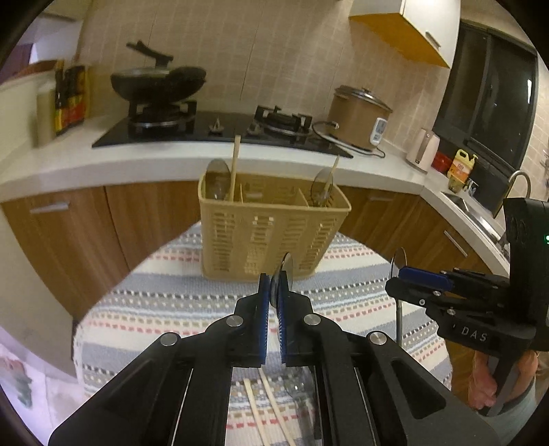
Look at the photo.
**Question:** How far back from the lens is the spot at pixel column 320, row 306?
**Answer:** 309 mm.

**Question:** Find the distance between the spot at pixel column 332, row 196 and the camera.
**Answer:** 303 mm.

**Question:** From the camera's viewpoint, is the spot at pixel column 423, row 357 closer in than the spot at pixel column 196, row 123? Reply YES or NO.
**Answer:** YES.

